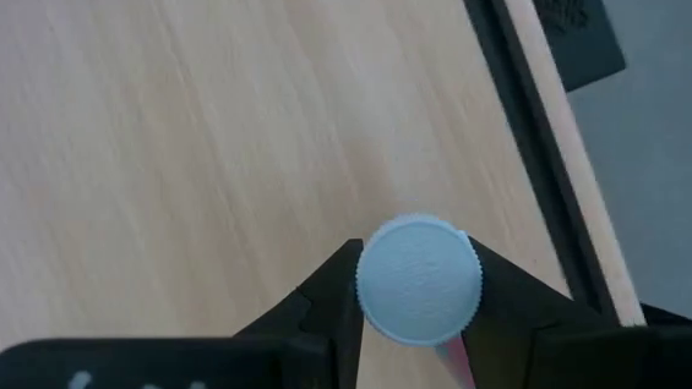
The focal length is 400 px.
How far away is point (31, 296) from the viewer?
0.143m

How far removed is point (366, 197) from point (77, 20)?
122 millimetres

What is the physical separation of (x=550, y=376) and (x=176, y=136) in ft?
0.446

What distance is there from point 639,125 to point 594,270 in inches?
46.24

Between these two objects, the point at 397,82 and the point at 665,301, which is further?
the point at 665,301

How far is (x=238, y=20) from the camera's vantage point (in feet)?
0.483

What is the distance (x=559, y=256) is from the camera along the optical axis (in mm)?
170

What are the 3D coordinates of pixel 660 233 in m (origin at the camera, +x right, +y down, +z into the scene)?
(0.888, 0.109, 1.072)

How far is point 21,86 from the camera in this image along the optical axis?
14.3 cm

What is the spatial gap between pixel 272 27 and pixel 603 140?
46.83 inches

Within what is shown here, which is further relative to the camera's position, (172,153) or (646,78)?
(646,78)

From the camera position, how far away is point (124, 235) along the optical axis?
0.474 feet

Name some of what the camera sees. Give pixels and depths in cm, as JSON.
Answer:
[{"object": "white-capped bottle", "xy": [420, 277], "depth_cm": 8.2}]

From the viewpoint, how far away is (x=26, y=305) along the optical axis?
14.3cm

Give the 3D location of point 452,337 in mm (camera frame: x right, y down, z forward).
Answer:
(22, 30, 82)

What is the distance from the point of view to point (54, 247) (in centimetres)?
14.3

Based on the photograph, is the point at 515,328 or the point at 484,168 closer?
the point at 515,328

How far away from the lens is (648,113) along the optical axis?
108.0 centimetres
